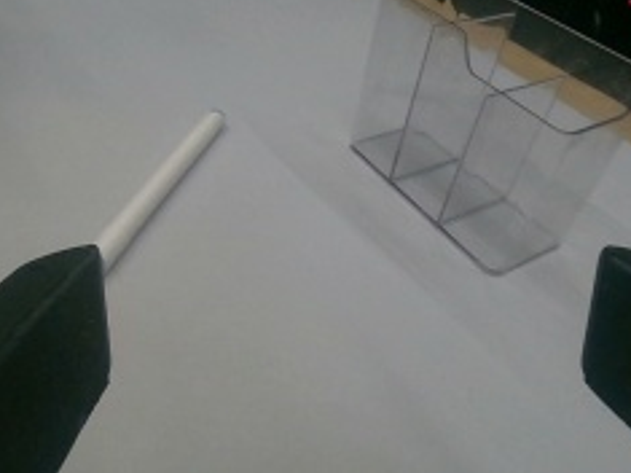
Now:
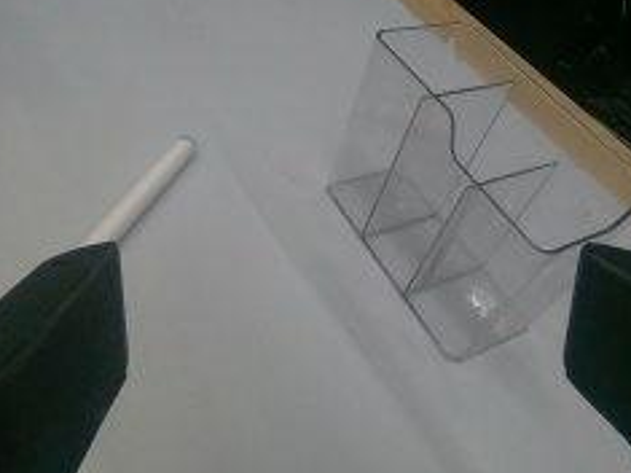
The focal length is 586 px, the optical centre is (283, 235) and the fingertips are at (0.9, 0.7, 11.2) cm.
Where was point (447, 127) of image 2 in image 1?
[462, 47]
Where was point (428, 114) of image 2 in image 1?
[442, 40]
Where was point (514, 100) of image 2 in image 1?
[518, 31]
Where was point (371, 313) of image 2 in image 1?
[410, 240]
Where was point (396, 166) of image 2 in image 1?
[410, 121]
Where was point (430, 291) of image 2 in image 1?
[462, 220]
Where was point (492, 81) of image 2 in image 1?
[495, 18]
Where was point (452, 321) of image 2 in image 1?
[487, 242]
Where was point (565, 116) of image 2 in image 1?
[567, 33]
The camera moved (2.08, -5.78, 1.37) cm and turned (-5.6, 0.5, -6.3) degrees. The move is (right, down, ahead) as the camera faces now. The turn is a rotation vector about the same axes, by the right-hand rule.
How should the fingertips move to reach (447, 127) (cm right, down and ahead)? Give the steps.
Same point in image 1: (462, 47)
Lens distortion: small
With the camera's turn undone = (462, 47) rotated by (5.6, -0.5, 6.3) degrees = (486, 4)
Disparity in y = 4 - 127 = -123 px
Pixels from centre = 4 - 235 = -231 px
Depth = (focal length * move down - pixels from centre * move ahead) / disparity = (586 * (-5.78) - (-231) * 1.37) / (-123) = (-3387.08 - (-316.47)) / (-123) = -3070.61 / (-123) = 25.0 cm
Right of the camera = (x - centre x) * depth / focal length = (447 - 283) * 25.0 / 586 = 7.0 cm
Down from the camera = (y - centre y) * depth / focal length = (127 - 235) * 25.0 / 586 = -4.6 cm
From the fingertips = (right, down, depth) - fingertips = (7.0, -4.6, 25.0) - (0.9, 0.7, 11.2) = (6.1, -5.3, 13.8) cm
Would closing now pinch that exact spot? no
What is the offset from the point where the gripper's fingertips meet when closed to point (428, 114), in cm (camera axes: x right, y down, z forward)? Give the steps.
Same point in image 1: (442, 40)
Lens distortion: small
With the camera's turn undone = (442, 40) rotated by (5.6, -0.5, 6.3) degrees = (467, -6)
Disparity in y = -6 - 114 = -120 px
Pixels from centre = -6 - 235 = -241 px
Depth = (focal length * move down - pixels from centre * move ahead) / disparity = (586 * (-5.78) - (-241) * 1.37) / (-120) = (-3387.08 - (-330.17)) / (-120) = -3056.91 / (-120) = 25.5 cm
Right of the camera = (x - centre x) * depth / focal length = (428 - 283) * 25.5 / 586 = 6.3 cm
Down from the camera = (y - centre y) * depth / focal length = (114 - 235) * 25.5 / 586 = -5.3 cm
From the fingertips = (right, down, depth) - fingertips = (6.3, -5.3, 25.5) - (0.9, 0.7, 11.2) = (5.4, -6.0, 14.3) cm
Would closing now pinch that exact spot? no
